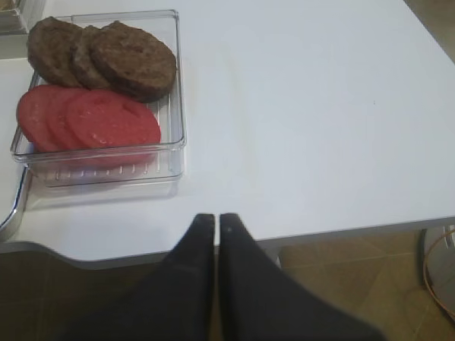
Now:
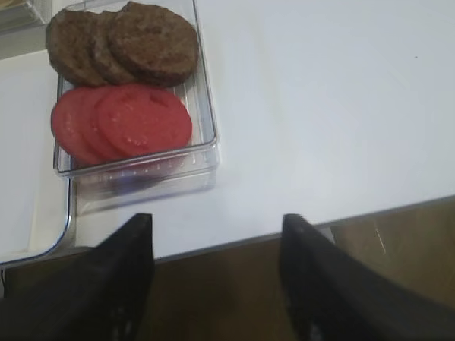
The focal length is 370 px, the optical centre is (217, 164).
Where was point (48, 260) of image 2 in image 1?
out of view
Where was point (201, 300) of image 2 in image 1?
out of view
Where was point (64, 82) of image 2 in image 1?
[39, 78]
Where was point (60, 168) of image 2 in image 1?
[17, 152]
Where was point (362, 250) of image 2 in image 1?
hidden
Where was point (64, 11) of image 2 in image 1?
[51, 18]
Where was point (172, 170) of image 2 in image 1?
[134, 175]
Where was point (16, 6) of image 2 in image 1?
[4, 11]
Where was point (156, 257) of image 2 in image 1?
[100, 258]
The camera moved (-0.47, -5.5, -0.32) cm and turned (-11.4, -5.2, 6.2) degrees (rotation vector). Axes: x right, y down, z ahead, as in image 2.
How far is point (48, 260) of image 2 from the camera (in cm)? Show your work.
Match in image 1: out of view, so can't triangulate
Depth by eye ~ 31.2 cm
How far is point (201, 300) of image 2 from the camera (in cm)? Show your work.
Match in image 1: out of view, so can't triangulate
Depth by eye ~ 103.8 cm
